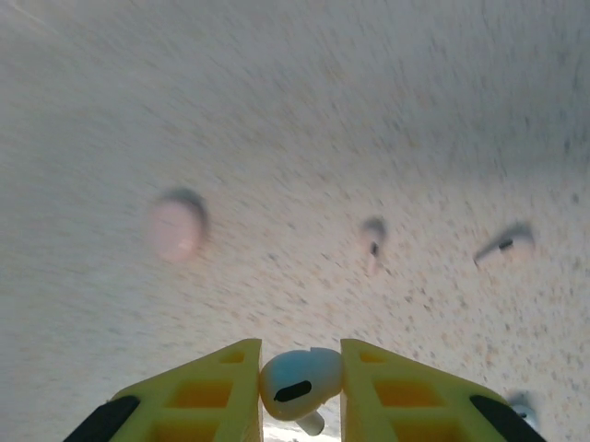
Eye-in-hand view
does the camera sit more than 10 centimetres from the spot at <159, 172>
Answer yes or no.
Yes.
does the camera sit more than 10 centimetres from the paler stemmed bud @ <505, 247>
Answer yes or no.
Yes.
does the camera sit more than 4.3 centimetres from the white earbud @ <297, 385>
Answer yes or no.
Yes.
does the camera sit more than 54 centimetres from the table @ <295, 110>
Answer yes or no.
No.
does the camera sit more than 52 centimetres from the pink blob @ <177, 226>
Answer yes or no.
No.
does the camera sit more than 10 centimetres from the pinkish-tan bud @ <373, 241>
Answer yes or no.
Yes.
